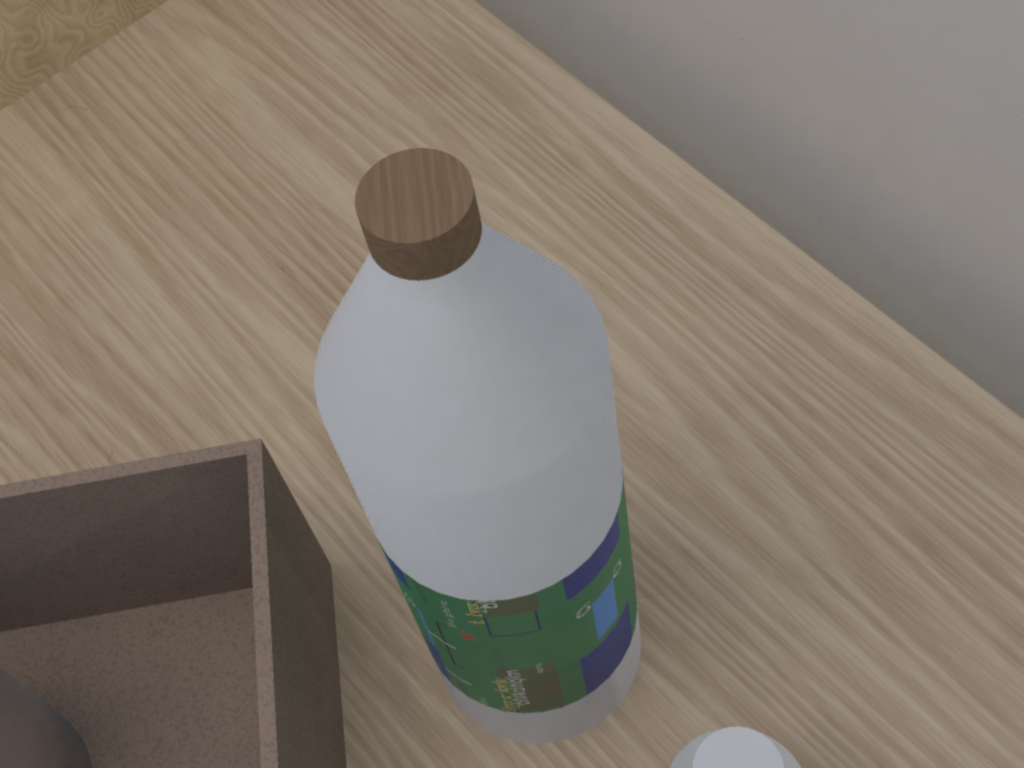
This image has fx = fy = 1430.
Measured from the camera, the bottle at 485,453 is 394 mm away.
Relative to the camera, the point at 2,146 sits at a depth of 811 mm.
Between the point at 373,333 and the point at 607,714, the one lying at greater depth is the point at 607,714.
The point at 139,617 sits 646 mm from the camera.
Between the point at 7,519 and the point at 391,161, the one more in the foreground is the point at 391,161.
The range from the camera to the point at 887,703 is 590 mm.
